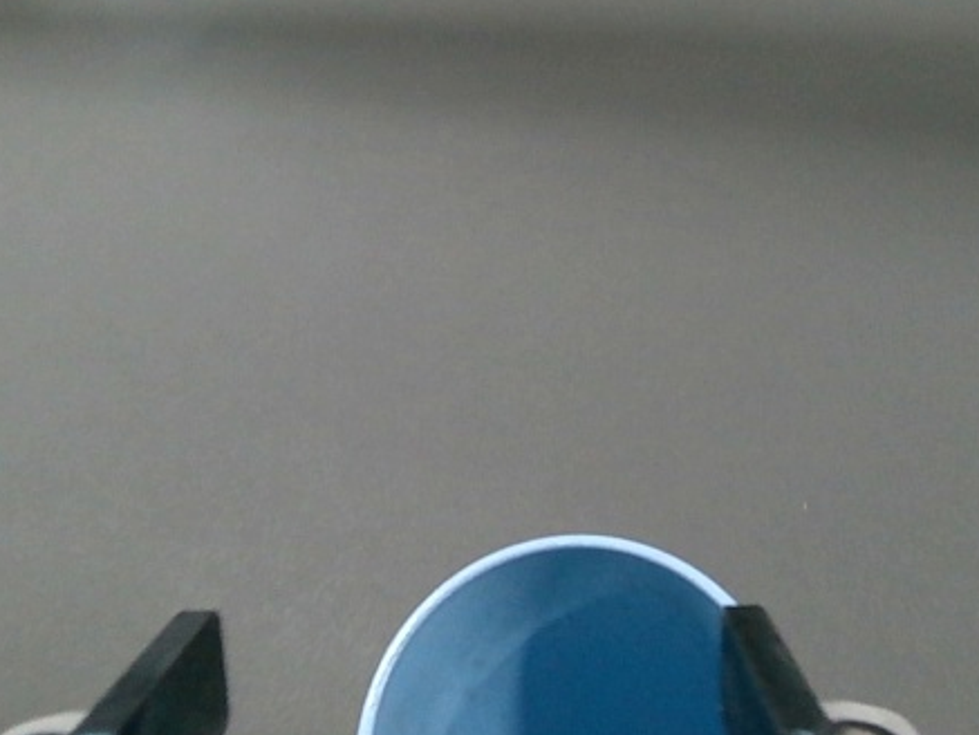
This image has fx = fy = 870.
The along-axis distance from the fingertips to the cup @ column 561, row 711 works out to 1.8 inches.
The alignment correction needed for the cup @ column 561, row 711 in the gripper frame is 0.7 inches to the right and 1.3 inches down.
